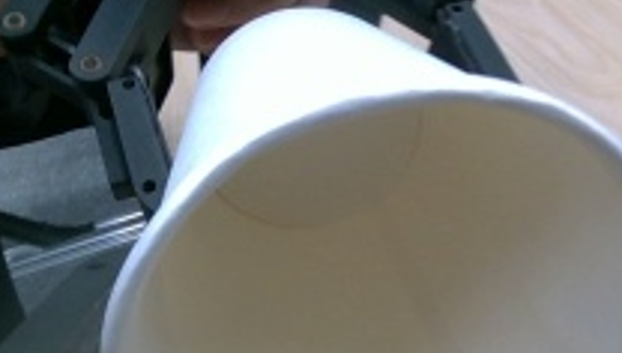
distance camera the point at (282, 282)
134 mm

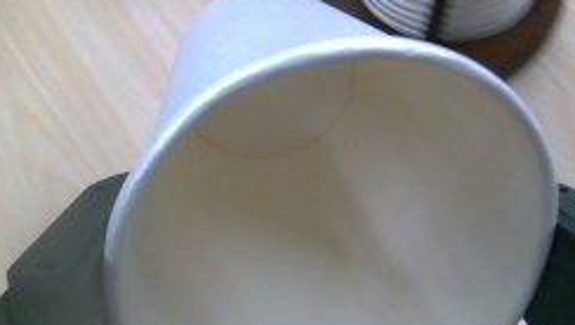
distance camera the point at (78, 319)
65 mm

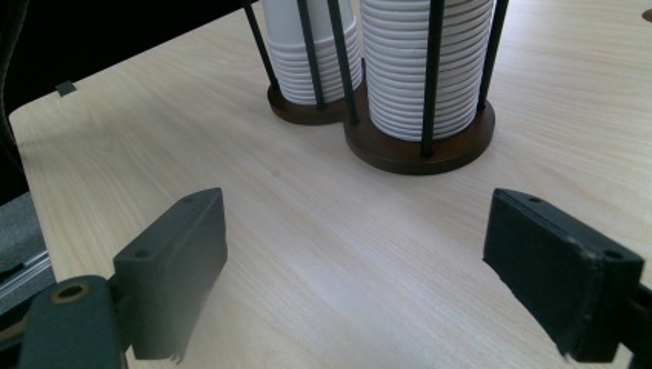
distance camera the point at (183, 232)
75 mm

